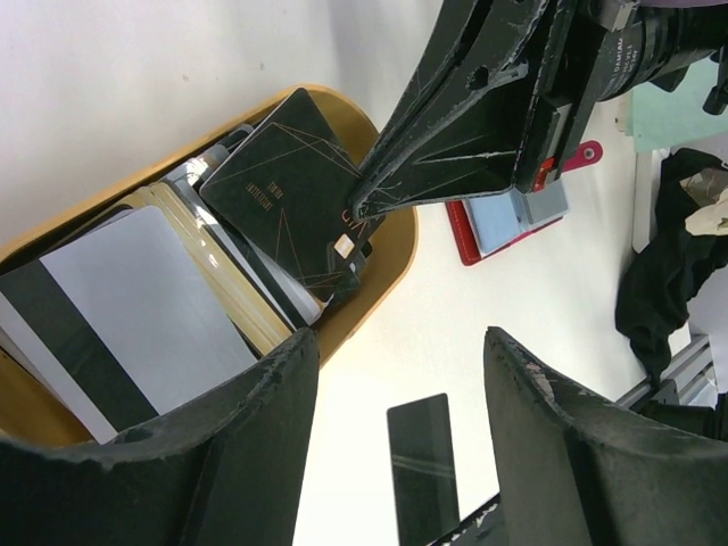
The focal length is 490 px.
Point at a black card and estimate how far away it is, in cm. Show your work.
Pixel: (275, 192)
Endpoints: (245, 139), (362, 244)
Apparent size = √((362 − 245)² + (244 − 139)²) = 157 px
Actual size ≈ 7.0 cm
Distance = focal length × actual size / apparent size = 490 × 7.0 / 157 = 21.8 cm
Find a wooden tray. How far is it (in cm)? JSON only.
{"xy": [7, 400], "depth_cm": 14.3}
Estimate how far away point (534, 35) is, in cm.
18.2
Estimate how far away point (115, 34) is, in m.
0.202
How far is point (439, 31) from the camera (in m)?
0.199
